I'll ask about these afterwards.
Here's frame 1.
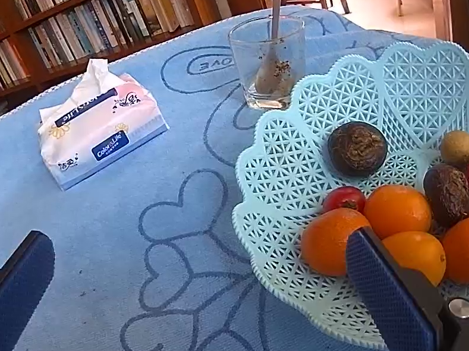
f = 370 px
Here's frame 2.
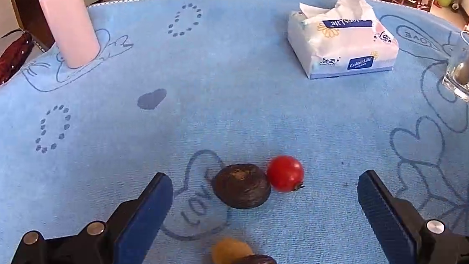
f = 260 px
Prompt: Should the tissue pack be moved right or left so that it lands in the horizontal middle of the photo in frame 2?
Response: Left.

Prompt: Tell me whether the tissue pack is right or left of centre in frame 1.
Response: Left.

